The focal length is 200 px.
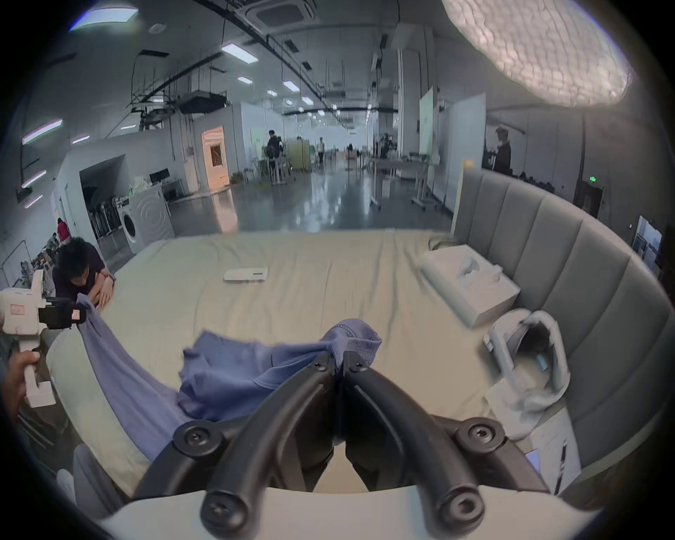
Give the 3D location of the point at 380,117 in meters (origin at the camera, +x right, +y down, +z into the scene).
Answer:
(1.387, -4.946, 5.156)

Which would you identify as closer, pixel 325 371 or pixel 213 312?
pixel 325 371

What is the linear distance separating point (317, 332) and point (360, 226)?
202.1 cm

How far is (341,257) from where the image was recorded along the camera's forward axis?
73.6 cm

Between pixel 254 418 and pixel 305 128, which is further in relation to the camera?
pixel 305 128

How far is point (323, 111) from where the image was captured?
522.1cm

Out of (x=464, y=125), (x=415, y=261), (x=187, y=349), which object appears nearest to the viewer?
(x=187, y=349)

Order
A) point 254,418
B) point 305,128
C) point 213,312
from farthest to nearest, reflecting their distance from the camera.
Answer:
point 305,128
point 213,312
point 254,418

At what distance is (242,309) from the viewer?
508 mm

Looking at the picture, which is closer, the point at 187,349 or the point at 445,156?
the point at 187,349

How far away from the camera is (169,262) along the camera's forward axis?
740 millimetres

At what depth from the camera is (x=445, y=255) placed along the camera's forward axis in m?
0.611

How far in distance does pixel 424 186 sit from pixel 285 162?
413.2cm

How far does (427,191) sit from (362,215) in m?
2.292

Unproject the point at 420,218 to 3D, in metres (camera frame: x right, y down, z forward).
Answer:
(1.179, -0.744, 2.645)

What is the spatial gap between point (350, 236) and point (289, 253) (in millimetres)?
287

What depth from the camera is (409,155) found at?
2.859m

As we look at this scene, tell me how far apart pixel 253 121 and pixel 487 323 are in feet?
25.541

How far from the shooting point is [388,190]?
358.1cm

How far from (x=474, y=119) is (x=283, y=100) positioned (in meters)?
6.352

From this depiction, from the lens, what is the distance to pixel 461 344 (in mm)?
397

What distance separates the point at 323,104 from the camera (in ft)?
17.377

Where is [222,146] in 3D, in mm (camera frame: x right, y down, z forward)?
(-4048, -4363, 5420)
